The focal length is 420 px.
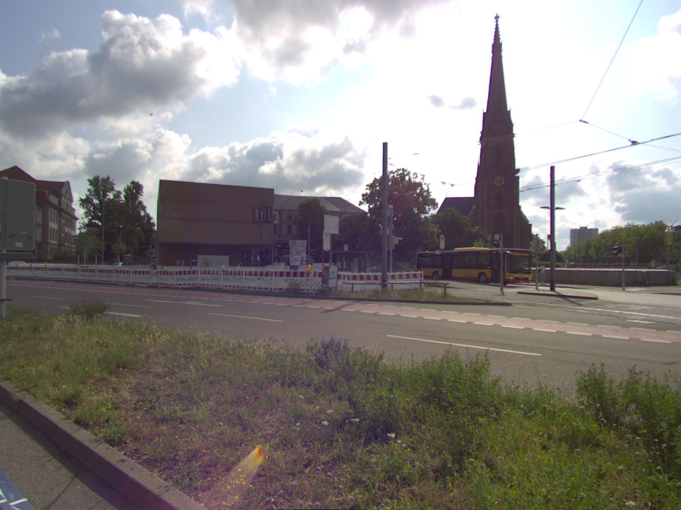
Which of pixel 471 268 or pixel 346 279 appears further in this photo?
pixel 471 268

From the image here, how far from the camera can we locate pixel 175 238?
1252 inches

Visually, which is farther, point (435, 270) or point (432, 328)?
point (435, 270)

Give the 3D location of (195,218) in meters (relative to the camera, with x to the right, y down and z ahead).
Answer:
(-11.31, -2.77, 32.44)

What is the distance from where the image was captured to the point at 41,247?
9.75 metres

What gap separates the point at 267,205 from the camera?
3493 cm

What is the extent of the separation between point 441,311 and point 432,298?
284 centimetres

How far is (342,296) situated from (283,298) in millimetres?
2616

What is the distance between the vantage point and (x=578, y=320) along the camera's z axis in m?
12.2

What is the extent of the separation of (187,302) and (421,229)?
222 ft

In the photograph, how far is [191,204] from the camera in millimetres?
32400

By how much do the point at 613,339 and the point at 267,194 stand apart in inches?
1144

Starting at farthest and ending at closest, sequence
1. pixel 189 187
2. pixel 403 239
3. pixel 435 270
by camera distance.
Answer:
pixel 435 270 → pixel 189 187 → pixel 403 239

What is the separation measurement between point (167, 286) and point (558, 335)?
2202 cm

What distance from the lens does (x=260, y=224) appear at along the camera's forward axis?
34.6m

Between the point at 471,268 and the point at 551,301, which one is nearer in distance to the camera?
the point at 551,301

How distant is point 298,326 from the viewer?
10220mm

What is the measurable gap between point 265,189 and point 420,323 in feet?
85.9

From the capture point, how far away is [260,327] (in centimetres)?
1017

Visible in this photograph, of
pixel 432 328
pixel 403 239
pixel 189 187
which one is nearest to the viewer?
pixel 432 328

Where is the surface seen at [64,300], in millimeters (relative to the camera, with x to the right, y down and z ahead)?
(-11743, 1883, 17519)

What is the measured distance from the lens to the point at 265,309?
1385 centimetres

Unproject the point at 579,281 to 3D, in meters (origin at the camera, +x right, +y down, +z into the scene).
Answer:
(20.66, 2.23, 37.84)
